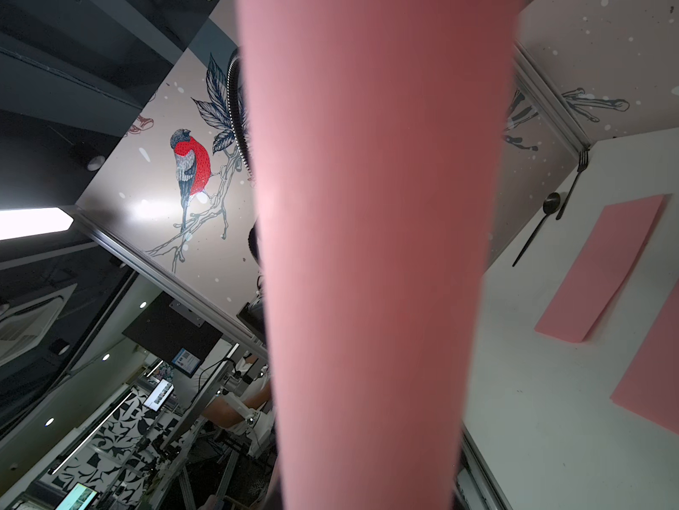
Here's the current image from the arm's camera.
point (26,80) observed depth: 199.0 centimetres.
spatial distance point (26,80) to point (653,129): 318.0 centimetres.
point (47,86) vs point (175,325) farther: Point (47,86).
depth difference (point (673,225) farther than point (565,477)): 7.1 centimetres.
